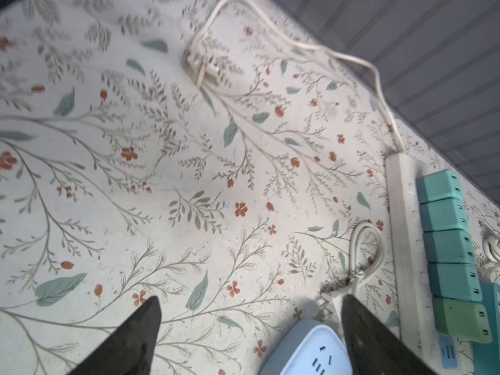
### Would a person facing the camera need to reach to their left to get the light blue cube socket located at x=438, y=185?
yes

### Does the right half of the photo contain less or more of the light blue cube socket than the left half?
more

